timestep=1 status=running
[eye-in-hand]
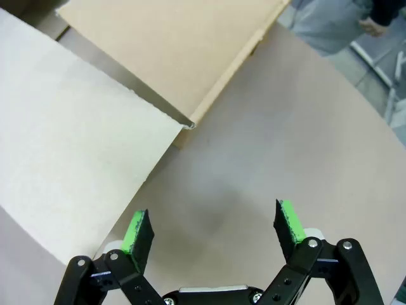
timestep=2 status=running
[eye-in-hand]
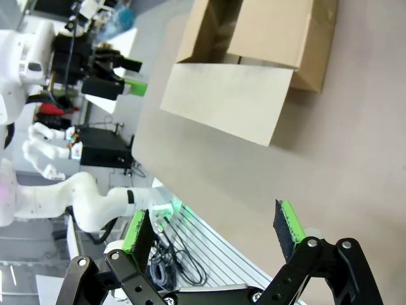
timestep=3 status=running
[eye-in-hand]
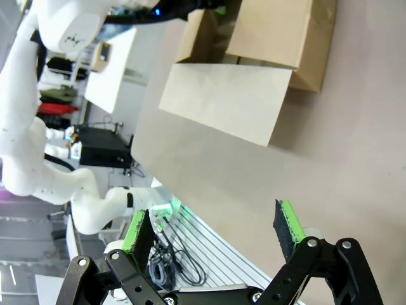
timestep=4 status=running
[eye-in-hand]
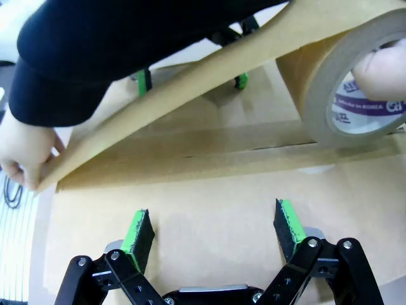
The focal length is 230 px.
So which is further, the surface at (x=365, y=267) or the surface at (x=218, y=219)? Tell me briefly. The surface at (x=218, y=219) lies farther out.
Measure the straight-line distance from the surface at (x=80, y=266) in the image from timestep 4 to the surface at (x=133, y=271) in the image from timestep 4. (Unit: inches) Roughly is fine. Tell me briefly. ~1 in
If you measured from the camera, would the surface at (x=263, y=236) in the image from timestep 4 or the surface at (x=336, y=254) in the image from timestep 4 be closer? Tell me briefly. Closer: the surface at (x=336, y=254) in the image from timestep 4
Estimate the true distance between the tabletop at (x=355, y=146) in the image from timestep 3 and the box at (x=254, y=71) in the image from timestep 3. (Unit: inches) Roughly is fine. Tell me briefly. Approximately 8 in.
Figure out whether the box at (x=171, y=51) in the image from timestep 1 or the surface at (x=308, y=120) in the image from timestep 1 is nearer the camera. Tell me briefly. The box at (x=171, y=51) in the image from timestep 1 is the nearer one.
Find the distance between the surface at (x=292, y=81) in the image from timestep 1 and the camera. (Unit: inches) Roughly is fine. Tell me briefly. It's about 11 in away.
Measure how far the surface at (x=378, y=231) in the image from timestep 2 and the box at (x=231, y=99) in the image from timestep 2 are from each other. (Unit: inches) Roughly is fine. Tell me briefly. Just about 13 in.
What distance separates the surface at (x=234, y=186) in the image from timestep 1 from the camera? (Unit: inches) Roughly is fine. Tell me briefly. It's roughly 10 in from the lens.
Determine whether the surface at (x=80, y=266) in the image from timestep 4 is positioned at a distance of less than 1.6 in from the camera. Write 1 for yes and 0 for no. 0
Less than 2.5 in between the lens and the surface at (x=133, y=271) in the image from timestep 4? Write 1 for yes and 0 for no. 0
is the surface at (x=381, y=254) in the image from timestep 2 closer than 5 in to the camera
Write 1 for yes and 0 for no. 0
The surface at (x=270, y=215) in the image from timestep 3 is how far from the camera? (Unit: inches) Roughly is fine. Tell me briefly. Around 17 in.
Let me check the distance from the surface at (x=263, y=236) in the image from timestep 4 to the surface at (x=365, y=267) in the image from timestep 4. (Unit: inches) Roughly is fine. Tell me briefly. ~3 in
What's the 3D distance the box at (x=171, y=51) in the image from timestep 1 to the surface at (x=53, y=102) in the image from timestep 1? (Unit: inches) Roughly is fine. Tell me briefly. That's roughly 3 in.
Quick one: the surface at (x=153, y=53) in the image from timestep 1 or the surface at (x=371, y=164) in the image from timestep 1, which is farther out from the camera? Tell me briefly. It would be the surface at (x=371, y=164) in the image from timestep 1.
